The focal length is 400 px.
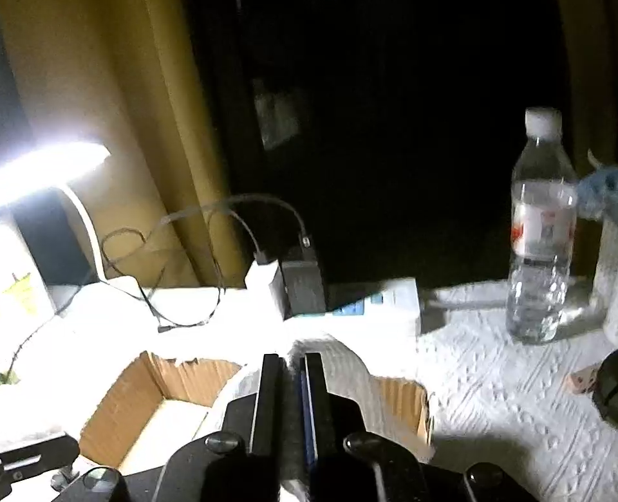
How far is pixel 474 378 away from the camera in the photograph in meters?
0.335

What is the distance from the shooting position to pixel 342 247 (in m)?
0.724

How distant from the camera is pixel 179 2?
0.456m

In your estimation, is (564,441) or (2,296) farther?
(2,296)

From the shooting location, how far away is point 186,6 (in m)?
0.471

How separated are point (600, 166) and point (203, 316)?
502mm

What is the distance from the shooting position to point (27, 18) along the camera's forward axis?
0.378 metres

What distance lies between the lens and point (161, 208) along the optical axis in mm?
609

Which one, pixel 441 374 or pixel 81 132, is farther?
pixel 81 132

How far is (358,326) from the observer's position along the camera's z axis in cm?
40.6

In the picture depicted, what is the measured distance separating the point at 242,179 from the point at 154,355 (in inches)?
14.69

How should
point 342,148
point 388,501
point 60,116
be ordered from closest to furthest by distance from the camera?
point 388,501
point 60,116
point 342,148

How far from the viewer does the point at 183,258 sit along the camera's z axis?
0.662 meters

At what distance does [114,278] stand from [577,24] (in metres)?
0.948

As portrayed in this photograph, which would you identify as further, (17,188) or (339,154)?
(339,154)

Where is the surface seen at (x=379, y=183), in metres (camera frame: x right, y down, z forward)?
(0.123, -0.117, 0.676)

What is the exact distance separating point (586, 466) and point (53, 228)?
75.9 cm

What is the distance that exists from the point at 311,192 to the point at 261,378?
60.3 cm

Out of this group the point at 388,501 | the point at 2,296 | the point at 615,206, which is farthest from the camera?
the point at 2,296

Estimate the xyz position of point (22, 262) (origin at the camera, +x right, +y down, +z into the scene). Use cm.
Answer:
(-34.7, 1.3, 39.1)

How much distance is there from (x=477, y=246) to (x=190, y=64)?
59.1 centimetres

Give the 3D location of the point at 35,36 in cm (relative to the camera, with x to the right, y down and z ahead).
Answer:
(-37.5, -30.4, 39.4)

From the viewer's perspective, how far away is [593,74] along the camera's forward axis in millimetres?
610
